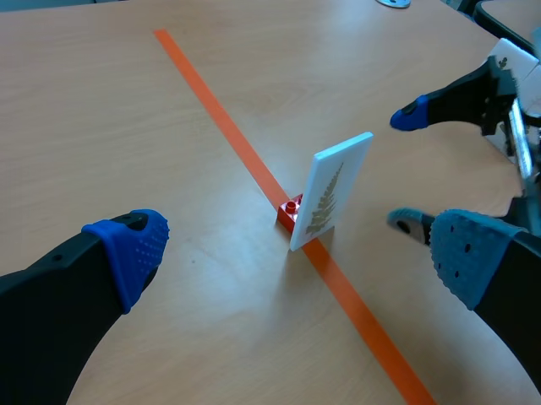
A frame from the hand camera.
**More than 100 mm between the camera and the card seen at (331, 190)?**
yes

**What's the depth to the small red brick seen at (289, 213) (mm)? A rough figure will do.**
296

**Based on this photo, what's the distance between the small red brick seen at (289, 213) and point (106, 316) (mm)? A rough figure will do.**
218

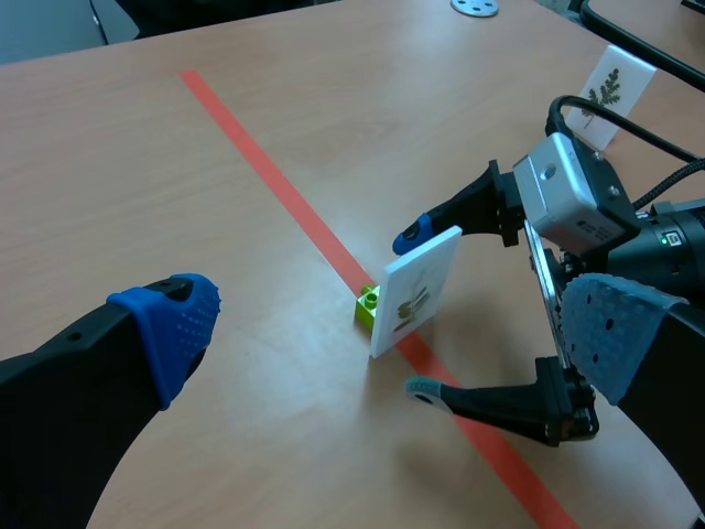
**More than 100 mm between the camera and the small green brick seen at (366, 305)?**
yes

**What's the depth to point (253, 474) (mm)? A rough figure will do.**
249

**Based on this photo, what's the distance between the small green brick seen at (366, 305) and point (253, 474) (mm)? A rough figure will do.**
127

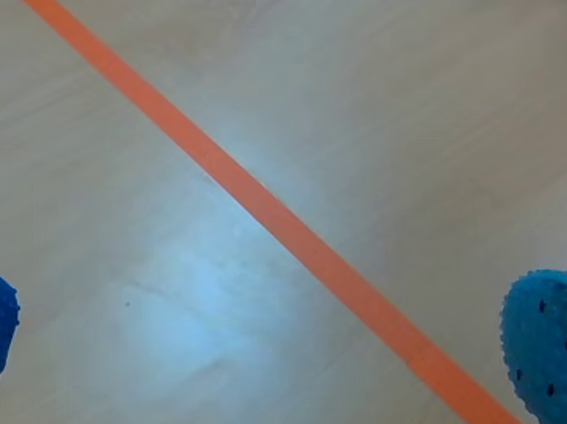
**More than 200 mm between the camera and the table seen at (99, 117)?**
yes

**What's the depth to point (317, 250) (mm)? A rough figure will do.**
344

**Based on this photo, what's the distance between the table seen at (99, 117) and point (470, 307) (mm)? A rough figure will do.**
250

